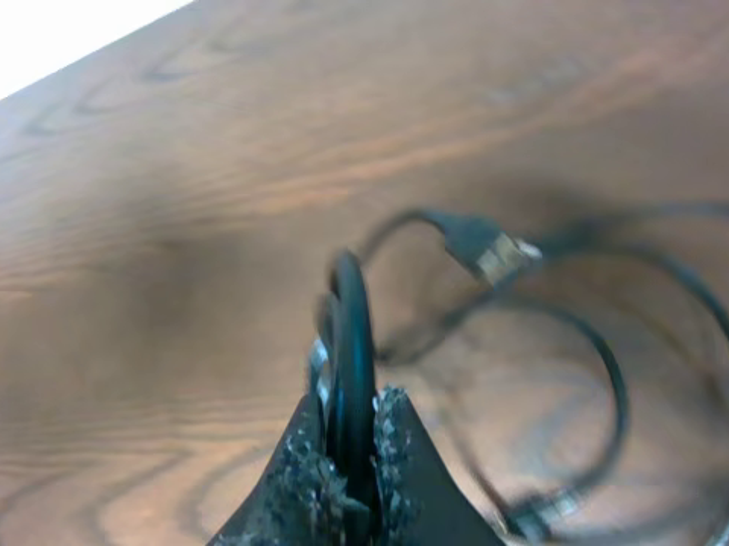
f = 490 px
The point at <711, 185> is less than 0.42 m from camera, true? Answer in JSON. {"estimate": true}
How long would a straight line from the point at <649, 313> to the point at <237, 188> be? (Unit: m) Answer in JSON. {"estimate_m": 0.331}
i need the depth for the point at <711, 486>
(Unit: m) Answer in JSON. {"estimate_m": 0.249}
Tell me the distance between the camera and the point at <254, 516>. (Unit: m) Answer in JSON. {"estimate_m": 0.056}
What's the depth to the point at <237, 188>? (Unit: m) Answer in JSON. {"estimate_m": 0.439}
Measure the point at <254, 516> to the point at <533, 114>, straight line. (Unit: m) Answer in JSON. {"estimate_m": 0.361}
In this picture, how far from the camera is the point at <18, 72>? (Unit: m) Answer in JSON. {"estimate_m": 0.650}
